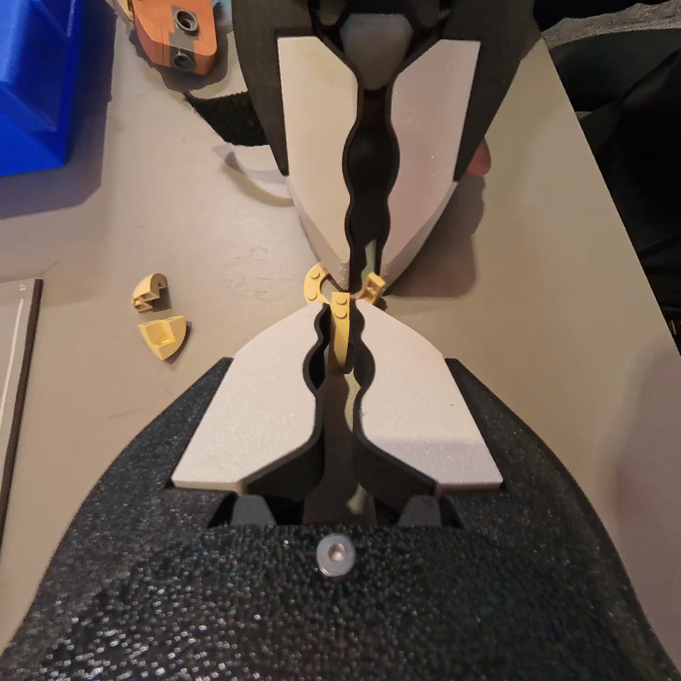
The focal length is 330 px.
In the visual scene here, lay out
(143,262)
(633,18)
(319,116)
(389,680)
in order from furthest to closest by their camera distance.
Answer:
(633,18), (143,262), (319,116), (389,680)

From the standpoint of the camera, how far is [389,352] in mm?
97

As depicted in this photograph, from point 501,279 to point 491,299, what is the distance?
12 mm

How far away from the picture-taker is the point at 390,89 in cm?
10.8

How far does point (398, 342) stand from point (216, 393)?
0.178 ft

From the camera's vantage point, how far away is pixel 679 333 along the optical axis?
0.543ft

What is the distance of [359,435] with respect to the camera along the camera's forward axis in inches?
2.86

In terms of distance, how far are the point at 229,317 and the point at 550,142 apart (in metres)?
0.20

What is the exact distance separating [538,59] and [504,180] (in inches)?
3.65

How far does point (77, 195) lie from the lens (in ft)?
0.60

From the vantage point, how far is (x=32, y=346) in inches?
6.39

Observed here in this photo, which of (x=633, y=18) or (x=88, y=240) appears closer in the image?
(x=88, y=240)

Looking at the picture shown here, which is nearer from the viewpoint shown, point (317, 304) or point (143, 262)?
point (317, 304)

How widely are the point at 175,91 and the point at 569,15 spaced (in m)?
0.27

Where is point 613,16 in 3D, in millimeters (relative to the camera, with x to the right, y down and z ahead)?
(960, -1146, 1119)

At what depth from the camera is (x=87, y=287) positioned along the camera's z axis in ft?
0.55

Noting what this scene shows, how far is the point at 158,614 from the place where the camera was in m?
0.04

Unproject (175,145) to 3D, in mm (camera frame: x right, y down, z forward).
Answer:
(-98, -116, 190)

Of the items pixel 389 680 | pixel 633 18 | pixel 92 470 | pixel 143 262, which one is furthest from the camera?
pixel 633 18

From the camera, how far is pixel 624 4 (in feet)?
0.69

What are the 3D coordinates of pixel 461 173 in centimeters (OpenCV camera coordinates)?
(4.5, -6.3, 12.0)

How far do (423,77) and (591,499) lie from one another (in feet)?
0.56

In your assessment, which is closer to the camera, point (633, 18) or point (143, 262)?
point (143, 262)
